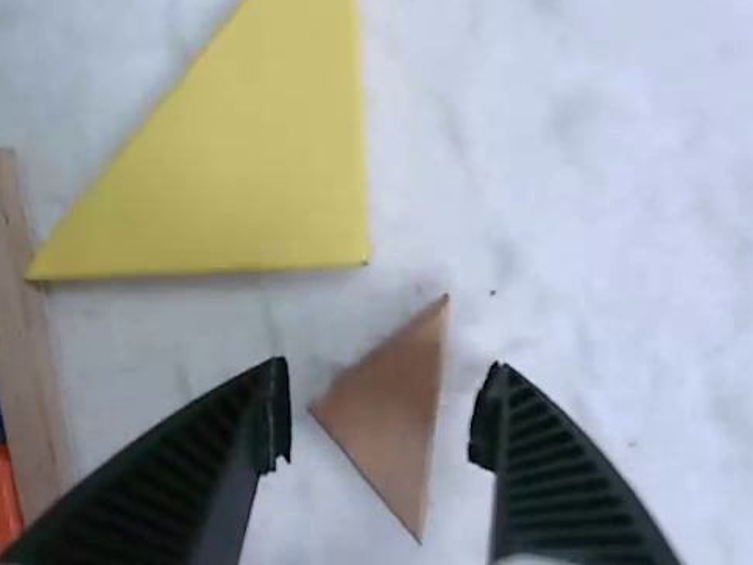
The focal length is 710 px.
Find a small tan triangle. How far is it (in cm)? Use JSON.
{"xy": [392, 412], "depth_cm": 13.3}
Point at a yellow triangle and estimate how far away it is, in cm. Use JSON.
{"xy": [256, 155], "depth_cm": 13.2}
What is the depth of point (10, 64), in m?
0.143
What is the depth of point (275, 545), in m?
0.149
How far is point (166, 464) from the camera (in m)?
0.098
